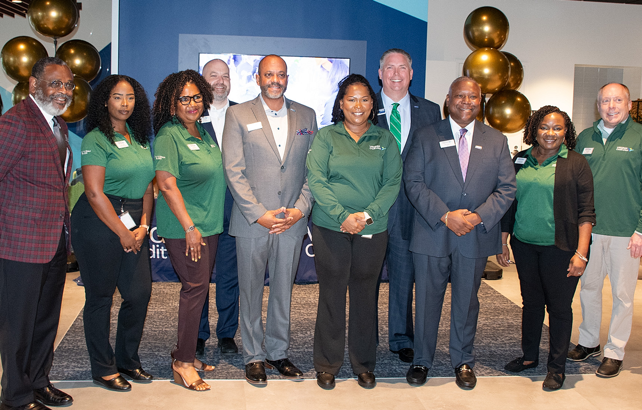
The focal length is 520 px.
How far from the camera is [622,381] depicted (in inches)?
129

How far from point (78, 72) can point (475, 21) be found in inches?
164

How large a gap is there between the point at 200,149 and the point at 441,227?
1.47m

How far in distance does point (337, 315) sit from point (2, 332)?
1732 millimetres

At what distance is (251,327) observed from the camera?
123 inches

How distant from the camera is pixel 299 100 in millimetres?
5402

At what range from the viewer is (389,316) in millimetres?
3590

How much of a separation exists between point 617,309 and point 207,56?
4.18m

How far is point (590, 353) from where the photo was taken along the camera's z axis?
11.9 feet

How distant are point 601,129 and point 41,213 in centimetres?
344

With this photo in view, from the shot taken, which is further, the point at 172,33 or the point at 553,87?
the point at 553,87

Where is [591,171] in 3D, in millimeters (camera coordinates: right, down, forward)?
(1713, -214, 3299)

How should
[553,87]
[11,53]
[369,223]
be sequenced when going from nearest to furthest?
[369,223] < [11,53] < [553,87]

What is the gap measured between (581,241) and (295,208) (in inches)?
67.5

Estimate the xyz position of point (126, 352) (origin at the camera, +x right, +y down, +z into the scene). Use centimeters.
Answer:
(-114, 87, 306)

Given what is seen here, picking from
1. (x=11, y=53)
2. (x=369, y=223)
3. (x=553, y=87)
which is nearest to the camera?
(x=369, y=223)

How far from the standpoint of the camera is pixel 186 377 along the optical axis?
3016 millimetres

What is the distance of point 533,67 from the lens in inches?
350

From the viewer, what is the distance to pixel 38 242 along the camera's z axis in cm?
257

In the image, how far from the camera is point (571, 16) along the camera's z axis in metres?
8.90

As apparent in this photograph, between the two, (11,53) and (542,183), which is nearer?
(542,183)

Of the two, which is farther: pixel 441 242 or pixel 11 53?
pixel 11 53

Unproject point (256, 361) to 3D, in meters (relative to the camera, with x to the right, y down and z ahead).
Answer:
(-0.39, 0.94, 3.13)
